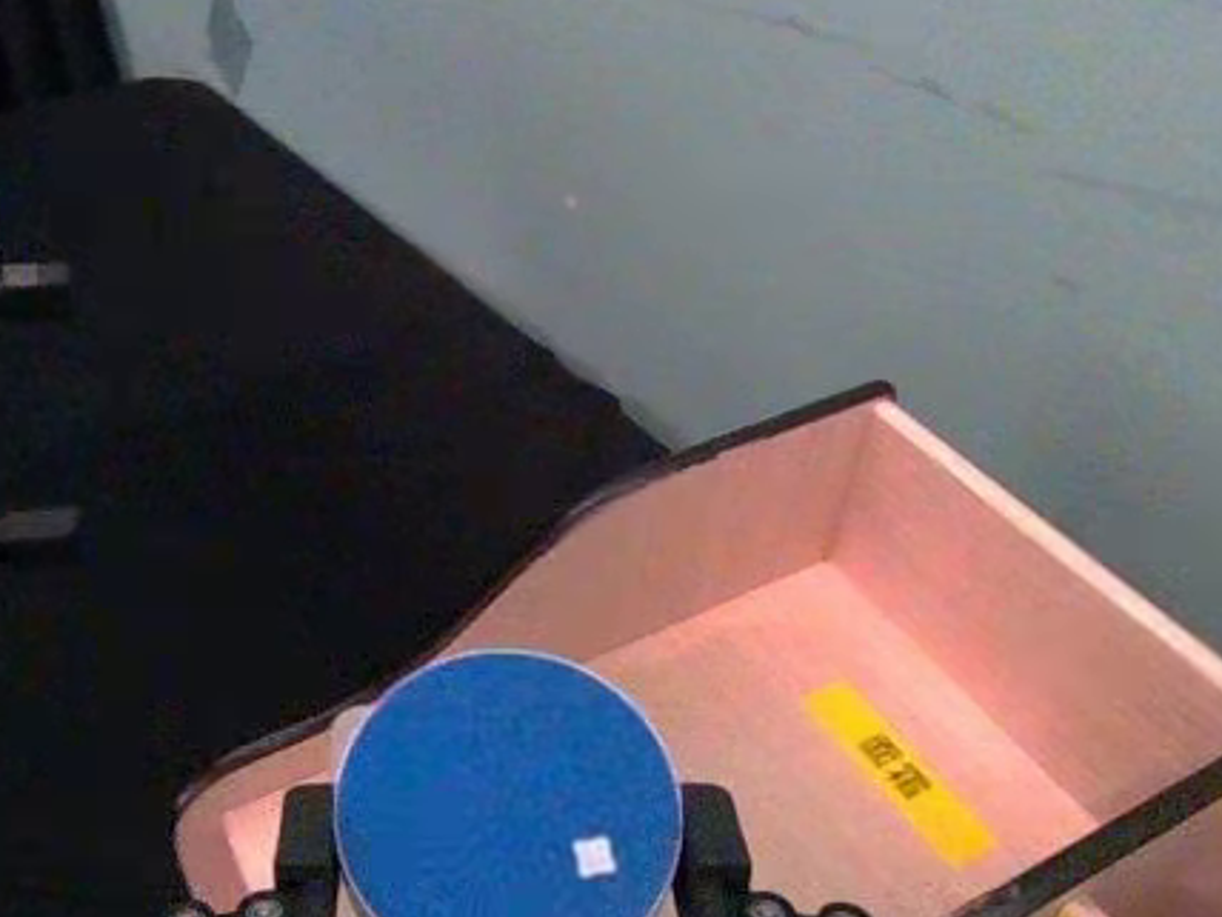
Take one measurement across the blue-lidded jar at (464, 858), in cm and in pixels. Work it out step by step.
Physical size: about 4.4 cm
Endpoints: (344, 868), (679, 842)
Size in pixels = sqrt((679 - 344)^2 + (868 - 842)^2) = 336 px
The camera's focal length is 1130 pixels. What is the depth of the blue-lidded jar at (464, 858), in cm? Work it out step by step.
Depth = focal length * physical size / size in pixels = 1130 * 4.4 / 336 = 14.8 cm
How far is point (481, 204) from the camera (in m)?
0.530
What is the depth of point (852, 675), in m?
0.276
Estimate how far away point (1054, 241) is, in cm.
29.3
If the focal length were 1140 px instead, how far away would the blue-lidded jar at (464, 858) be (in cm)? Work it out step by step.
Depth = focal length * physical size / size in pixels = 1140 * 4.4 / 336 = 14.9 cm
